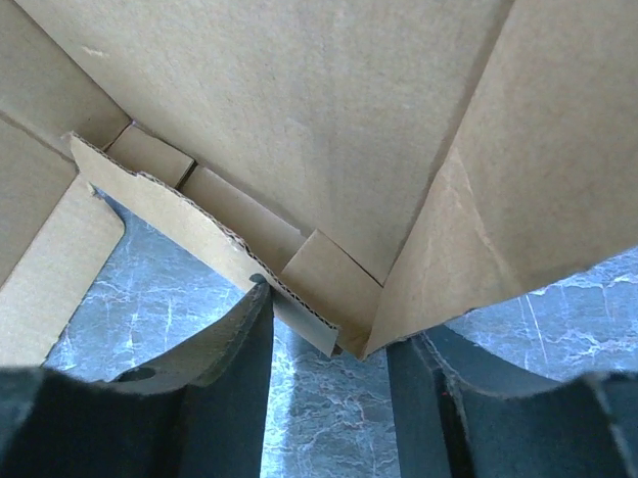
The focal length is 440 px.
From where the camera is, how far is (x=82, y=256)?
182 mm

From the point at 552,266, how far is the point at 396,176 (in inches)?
1.71

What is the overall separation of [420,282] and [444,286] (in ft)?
0.04

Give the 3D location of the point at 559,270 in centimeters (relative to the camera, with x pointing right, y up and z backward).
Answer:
(3.3, -0.4, -5.9)

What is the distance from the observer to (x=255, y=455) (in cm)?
11.4

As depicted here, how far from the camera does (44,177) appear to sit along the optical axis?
179 mm

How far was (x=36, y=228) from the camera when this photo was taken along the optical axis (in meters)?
0.18

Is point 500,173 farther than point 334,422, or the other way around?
point 334,422

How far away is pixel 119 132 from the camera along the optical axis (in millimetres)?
199

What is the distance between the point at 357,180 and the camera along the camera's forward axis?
0.361 feet

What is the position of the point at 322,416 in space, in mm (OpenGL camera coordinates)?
(1, -63, -156)

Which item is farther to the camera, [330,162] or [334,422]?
[334,422]

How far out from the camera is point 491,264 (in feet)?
0.24

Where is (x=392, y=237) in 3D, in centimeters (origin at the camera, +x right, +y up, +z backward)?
(2.1, 0.0, -12.6)

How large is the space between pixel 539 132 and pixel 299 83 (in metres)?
0.05

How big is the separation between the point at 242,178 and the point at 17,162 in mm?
83

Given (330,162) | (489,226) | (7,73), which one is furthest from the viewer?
(7,73)

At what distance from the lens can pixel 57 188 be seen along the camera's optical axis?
0.607 feet

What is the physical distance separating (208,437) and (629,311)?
0.15m

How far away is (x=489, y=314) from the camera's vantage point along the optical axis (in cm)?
15.5

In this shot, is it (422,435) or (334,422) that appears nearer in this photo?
(422,435)

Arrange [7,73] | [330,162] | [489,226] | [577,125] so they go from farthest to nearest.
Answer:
[7,73] → [330,162] → [489,226] → [577,125]

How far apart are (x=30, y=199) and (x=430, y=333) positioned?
0.16 meters
